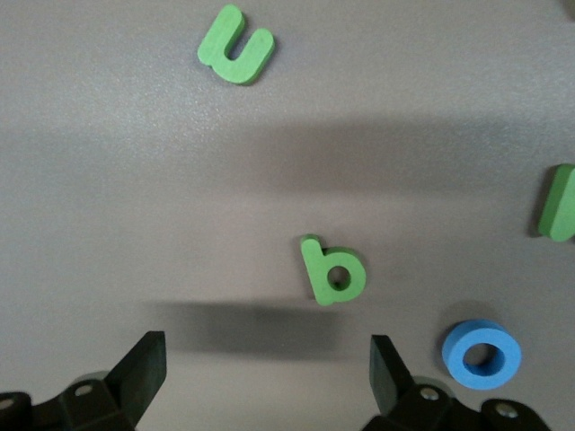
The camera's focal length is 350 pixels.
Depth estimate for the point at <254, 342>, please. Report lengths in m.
0.172 m
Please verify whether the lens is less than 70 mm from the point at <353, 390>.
no
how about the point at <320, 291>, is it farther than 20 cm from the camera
no
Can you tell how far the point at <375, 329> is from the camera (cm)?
16.7 cm
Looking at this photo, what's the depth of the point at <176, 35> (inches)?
5.5 in
